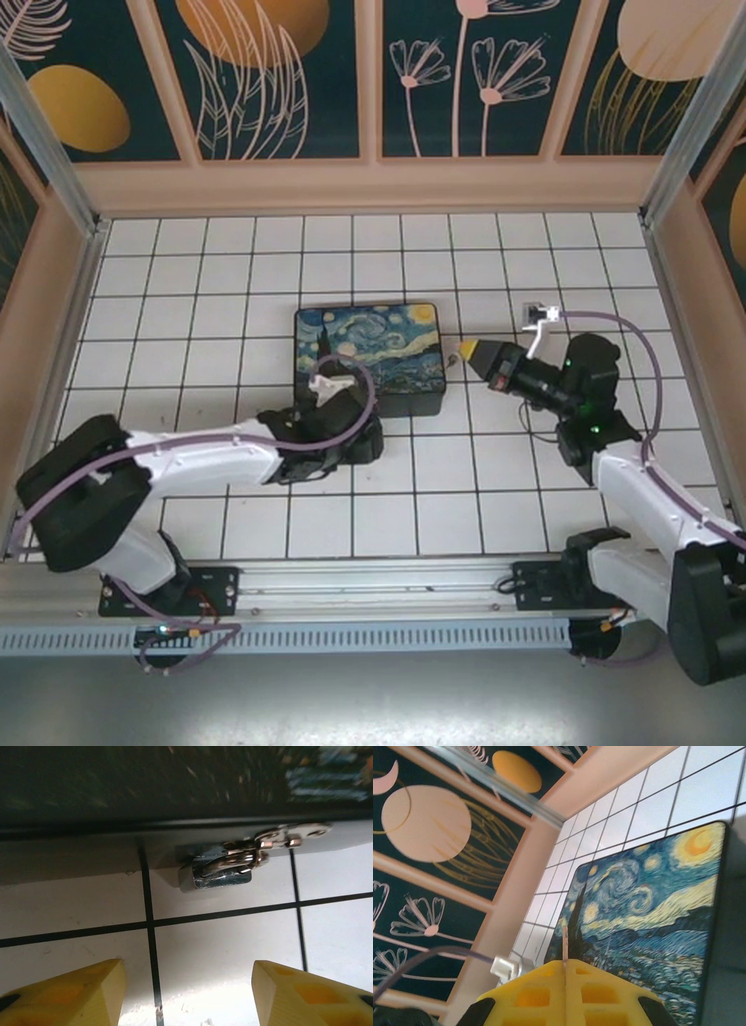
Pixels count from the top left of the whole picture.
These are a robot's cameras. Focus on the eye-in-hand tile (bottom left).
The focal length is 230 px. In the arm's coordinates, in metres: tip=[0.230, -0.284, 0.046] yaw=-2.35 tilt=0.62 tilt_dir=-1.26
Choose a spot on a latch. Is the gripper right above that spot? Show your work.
Latch: at (285, 838)
Where the gripper would land: (167, 953)
Gap right in the image ≈ 0.017 m
Gap up in the image ≈ 0.046 m
Image right, in the arm's axes = (cos(yaw), sin(yaw)) = (cos(-2.35), sin(-2.35)) = (-0.703, -0.711)
Image up, in the arm's axes = (-sin(yaw), cos(yaw)) = (0.711, -0.703)
Move = gap right · image right + gap up · image up = 0.017 · (-0.703, -0.711) + 0.046 · (0.711, -0.703) = (0.021, -0.044) m
Target = tip + move = (0.230, -0.284) + (0.021, -0.044) = (0.251, -0.328) m
Length of the move = √(0.021² + (-0.044)²) = 0.049 m
Lined up (within 0.02 m)? 0.049 ≥ 0.02, so no
